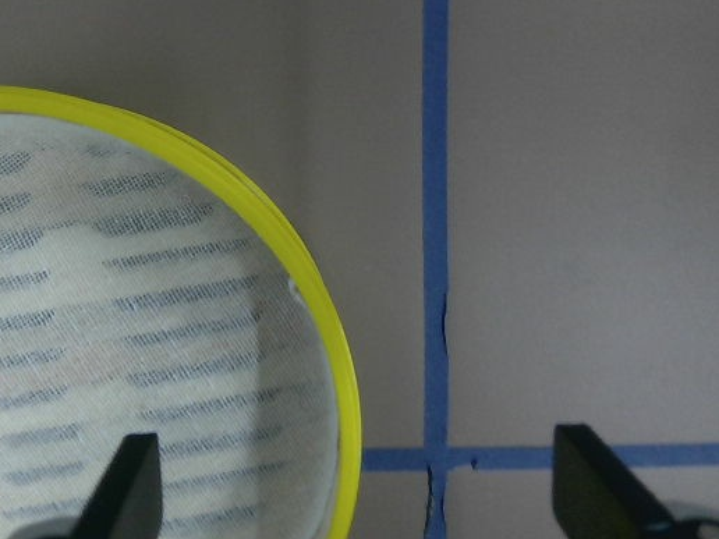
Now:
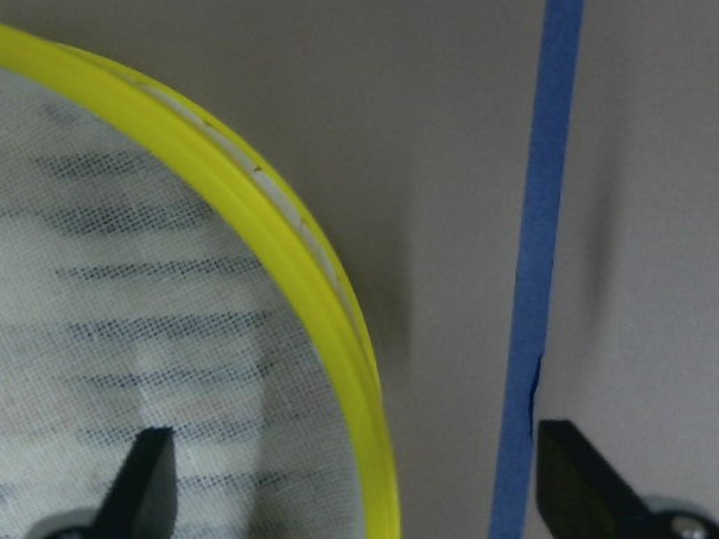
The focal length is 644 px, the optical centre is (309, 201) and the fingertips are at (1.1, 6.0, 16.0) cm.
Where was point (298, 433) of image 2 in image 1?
[285, 358]
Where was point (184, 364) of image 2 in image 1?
[200, 318]
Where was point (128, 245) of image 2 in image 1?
[153, 239]
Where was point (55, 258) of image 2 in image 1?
[101, 253]
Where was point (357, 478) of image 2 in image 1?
[329, 381]
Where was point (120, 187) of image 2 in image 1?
[145, 198]
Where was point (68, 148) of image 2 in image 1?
[106, 174]
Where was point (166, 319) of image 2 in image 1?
[184, 288]
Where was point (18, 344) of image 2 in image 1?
[79, 318]
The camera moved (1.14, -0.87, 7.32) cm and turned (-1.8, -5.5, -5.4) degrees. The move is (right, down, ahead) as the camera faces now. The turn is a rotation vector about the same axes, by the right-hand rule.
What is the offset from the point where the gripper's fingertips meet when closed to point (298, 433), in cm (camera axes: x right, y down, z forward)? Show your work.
Match in image 1: (285, 358)
Lens distortion: small
Corrected for the turn = (285, 358) rotated by (1.8, 5.5, 5.4) degrees = (333, 337)
Parallax in y = 337 - 433 = -96 px
Pixels from centre = 337 - 201 = 136 px
Depth = (focal length · move down - pixels from centre · move ahead) / parallax = (644 · (-0.87) - 136 · 7.32) / (-96) = (-560.28 - 995.52) / (-96) = -1555.8 / (-96) = 16.2 cm
Right of the camera = (x - centre x) · depth / focal length = (298 - 309) · 16.2 / 644 = -0.3 cm
Down from the camera = (y - centre y) · depth / focal length = (433 - 201) · 16.2 / 644 = 5.8 cm
Offset = (right, down, depth) - fingertips = (-0.3, 5.8, 16.2) - (1.1, 6.0, 16.0) = (-1.4, -0.2, 0.2) cm
Would the fingertips close on that exact spot? yes
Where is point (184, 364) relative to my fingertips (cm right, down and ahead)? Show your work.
Match in image 1: (200, 318)
Lens distortion: small
Corrected for the turn = (200, 318) rotated by (1.8, 5.5, 5.4) degrees = (254, 288)
Parallax in y = 288 - 364 = -76 px
Pixels from centre = 288 - 201 = 87 px
Depth = (focal length · move down - pixels from centre · move ahead) / parallax = (644 · (-0.87) - 87 · 7.32) / (-76) = (-560.28 - 636.84) / (-76) = -1197.12 / (-76) = 15.8 cm
Right of the camera = (x - centre x) · depth / focal length = (184 - 309) · 15.8 / 644 = -3.1 cm
Down from the camera = (y - centre y) · depth / focal length = (364 - 201) · 15.8 / 644 = 4.0 cm
Offset = (right, down, depth) - fingertips = (-3.1, 4.0, 15.8) - (1.1, 6.0, 16.0) = (-4.2, -2.0, -0.2) cm
Would the fingertips close on that exact spot? no
